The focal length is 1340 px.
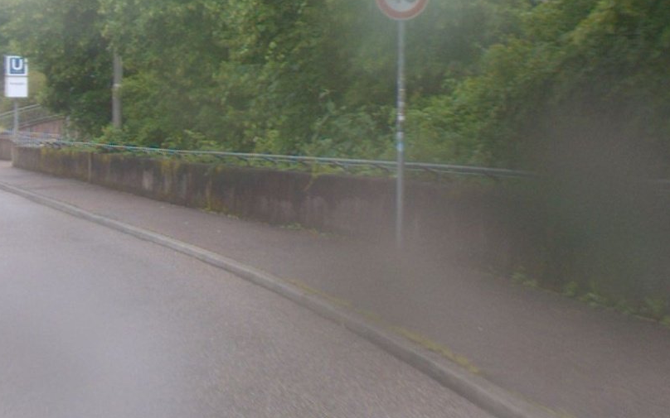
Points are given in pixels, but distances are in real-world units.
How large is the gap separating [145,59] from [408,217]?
18.3 m

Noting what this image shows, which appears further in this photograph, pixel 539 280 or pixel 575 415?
pixel 539 280

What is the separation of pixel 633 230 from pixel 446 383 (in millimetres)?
2826

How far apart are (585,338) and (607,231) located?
1615 millimetres

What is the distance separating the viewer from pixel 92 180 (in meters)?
33.8

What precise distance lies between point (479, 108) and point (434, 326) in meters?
6.90

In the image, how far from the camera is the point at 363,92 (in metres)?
20.4

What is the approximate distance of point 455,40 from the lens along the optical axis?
1904 centimetres

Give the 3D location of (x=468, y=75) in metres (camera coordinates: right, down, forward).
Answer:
(1.78, -1.70, 17.89)

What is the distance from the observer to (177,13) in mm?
28615

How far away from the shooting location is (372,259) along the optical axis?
14943mm

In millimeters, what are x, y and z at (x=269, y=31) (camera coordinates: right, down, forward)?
(-1029, -2676, 21065)

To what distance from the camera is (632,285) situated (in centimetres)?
1062

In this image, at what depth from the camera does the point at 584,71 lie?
15.4m

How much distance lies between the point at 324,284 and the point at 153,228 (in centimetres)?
847

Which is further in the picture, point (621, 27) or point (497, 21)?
point (497, 21)

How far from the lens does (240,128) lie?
91.7 ft

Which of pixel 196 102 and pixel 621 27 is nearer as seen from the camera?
pixel 621 27

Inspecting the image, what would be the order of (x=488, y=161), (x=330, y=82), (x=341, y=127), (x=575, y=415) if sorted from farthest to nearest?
1. (x=330, y=82)
2. (x=341, y=127)
3. (x=488, y=161)
4. (x=575, y=415)

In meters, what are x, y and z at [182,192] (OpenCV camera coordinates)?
(-2.87, -0.30, 25.14)

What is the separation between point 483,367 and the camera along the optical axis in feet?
28.0

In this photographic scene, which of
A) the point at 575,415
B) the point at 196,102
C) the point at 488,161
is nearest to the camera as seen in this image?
the point at 575,415

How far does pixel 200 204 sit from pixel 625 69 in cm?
1183
